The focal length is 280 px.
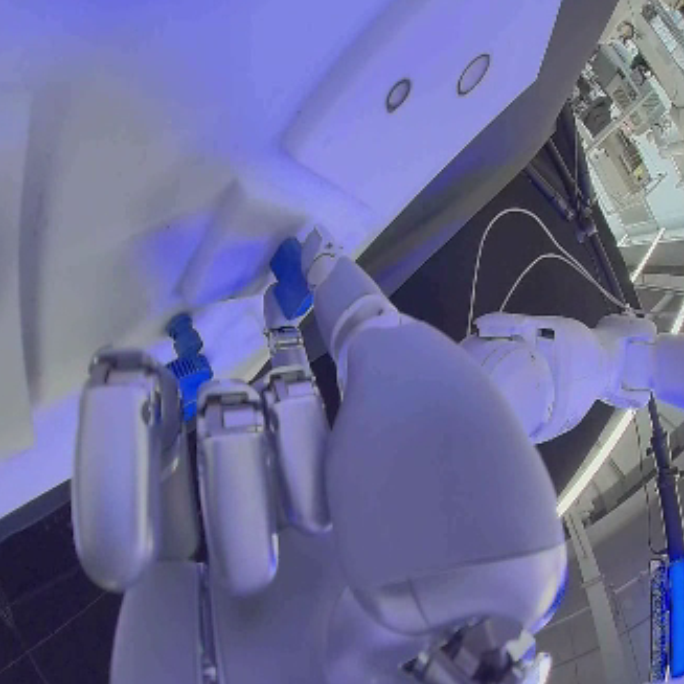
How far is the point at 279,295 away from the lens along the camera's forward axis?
130mm

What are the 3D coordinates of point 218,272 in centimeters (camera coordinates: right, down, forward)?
(-5.4, -2.4, 11.5)

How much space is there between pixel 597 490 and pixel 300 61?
3.644 metres

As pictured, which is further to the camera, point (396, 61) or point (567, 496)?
point (567, 496)

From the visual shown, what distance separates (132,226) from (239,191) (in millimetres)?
38

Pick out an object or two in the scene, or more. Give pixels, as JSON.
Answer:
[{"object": "small blue peg", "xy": [180, 356]}]

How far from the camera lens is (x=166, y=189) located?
70 millimetres

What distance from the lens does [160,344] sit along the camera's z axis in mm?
130

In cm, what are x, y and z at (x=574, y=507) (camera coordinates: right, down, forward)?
(235.1, 134.4, 207.9)

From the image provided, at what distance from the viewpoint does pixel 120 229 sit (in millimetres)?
66

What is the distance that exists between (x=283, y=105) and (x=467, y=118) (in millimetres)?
134

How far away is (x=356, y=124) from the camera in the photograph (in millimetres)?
96

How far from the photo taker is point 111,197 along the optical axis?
5.7cm

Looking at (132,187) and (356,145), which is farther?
(356,145)

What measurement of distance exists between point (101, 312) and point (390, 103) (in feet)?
0.415

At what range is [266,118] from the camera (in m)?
0.077

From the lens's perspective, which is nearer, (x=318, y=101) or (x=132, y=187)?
(x=132, y=187)

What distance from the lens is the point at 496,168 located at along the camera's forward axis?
0.337 m
